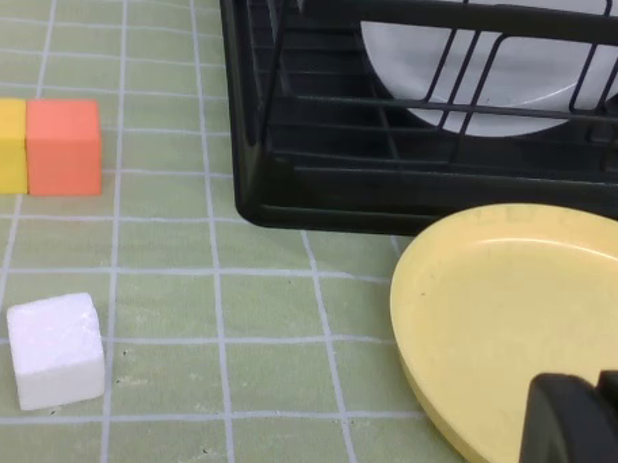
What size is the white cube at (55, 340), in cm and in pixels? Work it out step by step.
Real size ≈ 4.5 cm
Opposite edges: (48, 300), (66, 404)
Size in pixels = √((66 − 48)² + (404 − 300)²) = 106 px
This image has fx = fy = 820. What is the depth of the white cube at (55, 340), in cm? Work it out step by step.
Distance = focal length × real size ÷ size in pixels = 820 × 4.5 ÷ 106 = 34.8 cm
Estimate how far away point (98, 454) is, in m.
0.34
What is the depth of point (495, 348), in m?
0.41
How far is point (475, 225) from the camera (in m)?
0.46
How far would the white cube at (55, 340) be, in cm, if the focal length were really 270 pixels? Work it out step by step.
Distance = focal length × real size ÷ size in pixels = 270 × 4.5 ÷ 106 = 11.5 cm
